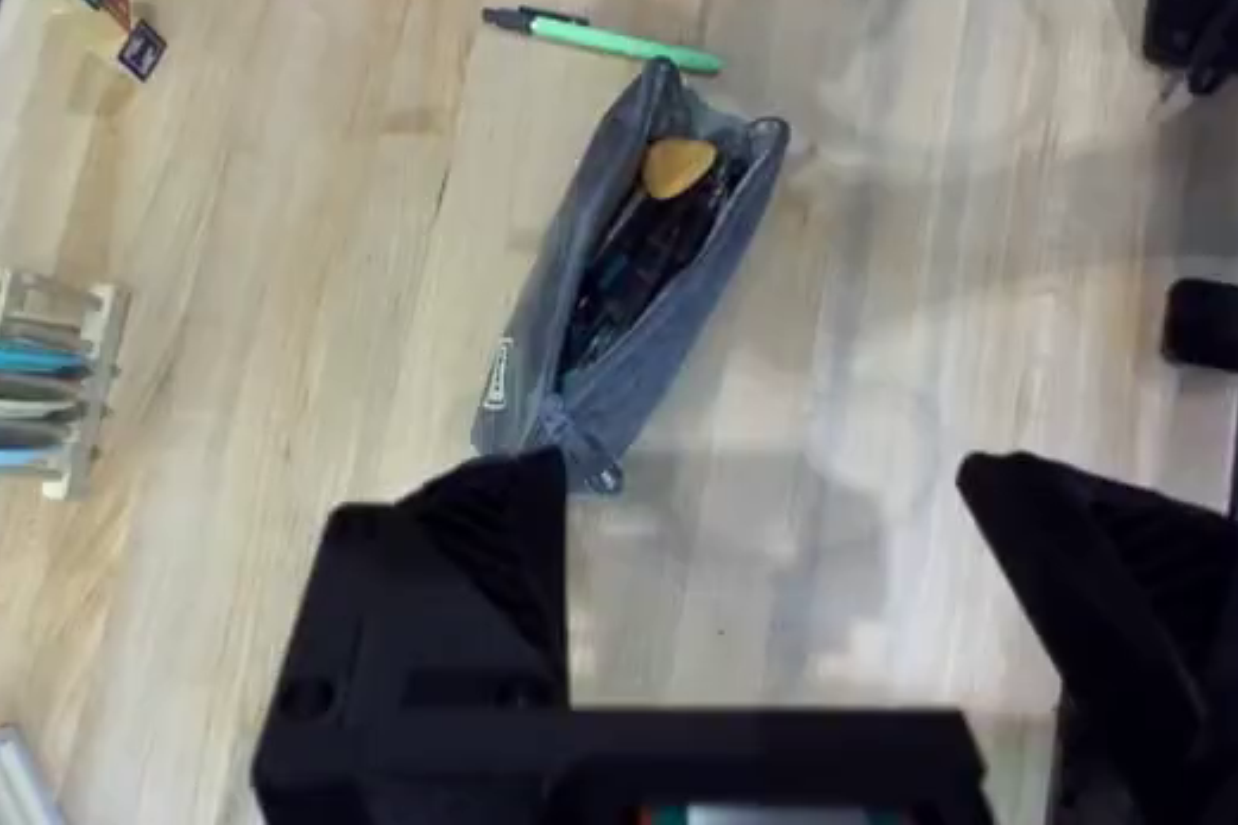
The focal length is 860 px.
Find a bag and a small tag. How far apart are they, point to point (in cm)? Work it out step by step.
Bag: pixel (578, 410), depth ≈ 39.9 cm
Small tag: pixel (493, 400), depth ≈ 45.1 cm
Difference in the image plane ≈ 4.4 cm
Depth difference = 45.1 - 39.9 = 5.2 cm
Straight-line distance = sqrt(difference in the image plane^2 + depth difference^2) = sqrt(4.4^2 + 5.2^2) = 6.8 cm
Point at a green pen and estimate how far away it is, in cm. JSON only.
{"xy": [531, 20], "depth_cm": 51.7}
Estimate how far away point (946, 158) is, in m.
0.49
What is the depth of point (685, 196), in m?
0.46
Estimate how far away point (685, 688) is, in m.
0.46
